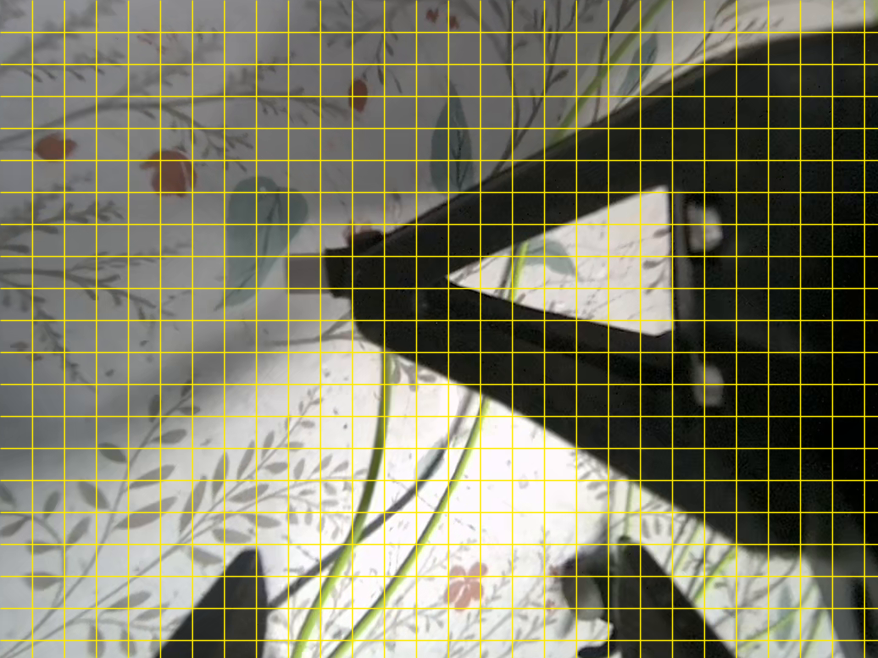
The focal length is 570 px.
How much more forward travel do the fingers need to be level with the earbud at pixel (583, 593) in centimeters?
Along the tool axis, the earbud at pixel (583, 593) sits beyond the tool tip by 5.4 centimeters.
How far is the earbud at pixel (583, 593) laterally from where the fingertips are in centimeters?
Compared with the fingertips, the earbud at pixel (583, 593) sits off to the side by 4.7 centimeters to the right.
